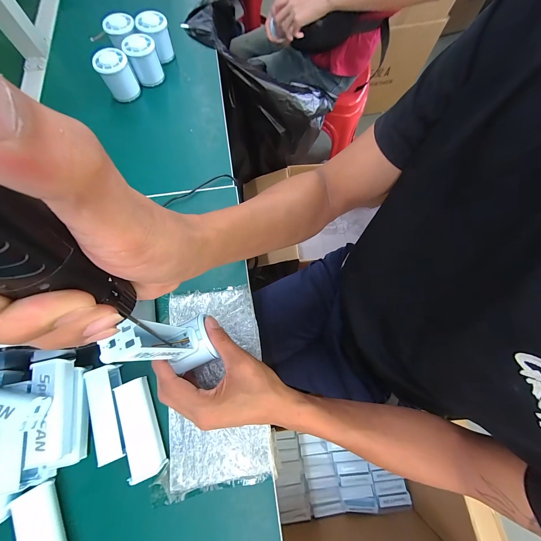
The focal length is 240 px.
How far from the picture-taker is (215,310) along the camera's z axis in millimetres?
338

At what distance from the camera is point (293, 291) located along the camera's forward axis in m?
0.462

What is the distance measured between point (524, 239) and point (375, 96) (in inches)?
61.03

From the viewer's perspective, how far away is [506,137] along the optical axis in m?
0.176

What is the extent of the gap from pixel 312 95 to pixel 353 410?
78.0 cm

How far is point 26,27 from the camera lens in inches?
17.79

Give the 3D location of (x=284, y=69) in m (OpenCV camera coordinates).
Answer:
(0.043, -0.653, 0.776)

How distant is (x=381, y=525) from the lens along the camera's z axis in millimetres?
718

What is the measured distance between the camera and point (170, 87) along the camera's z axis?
0.476m

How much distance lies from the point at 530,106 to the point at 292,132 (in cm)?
65.4

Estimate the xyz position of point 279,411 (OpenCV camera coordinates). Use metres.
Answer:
(0.009, 0.151, 0.259)

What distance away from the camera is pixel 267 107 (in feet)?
2.098

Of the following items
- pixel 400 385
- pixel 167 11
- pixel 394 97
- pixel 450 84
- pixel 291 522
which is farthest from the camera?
pixel 394 97

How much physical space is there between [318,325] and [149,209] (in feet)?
1.313

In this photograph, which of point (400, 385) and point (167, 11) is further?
point (167, 11)

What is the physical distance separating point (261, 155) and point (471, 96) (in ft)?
2.297

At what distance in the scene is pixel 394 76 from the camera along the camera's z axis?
1265 millimetres

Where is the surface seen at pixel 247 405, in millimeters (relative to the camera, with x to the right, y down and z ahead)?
(-24, 137, 248)

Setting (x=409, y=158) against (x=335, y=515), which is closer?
(x=409, y=158)

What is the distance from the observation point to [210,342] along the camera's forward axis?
0.889ft

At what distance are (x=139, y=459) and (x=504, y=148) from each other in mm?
441

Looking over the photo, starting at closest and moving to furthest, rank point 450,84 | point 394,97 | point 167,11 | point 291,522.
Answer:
point 450,84 < point 167,11 < point 291,522 < point 394,97

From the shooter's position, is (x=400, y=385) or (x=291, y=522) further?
(x=291, y=522)
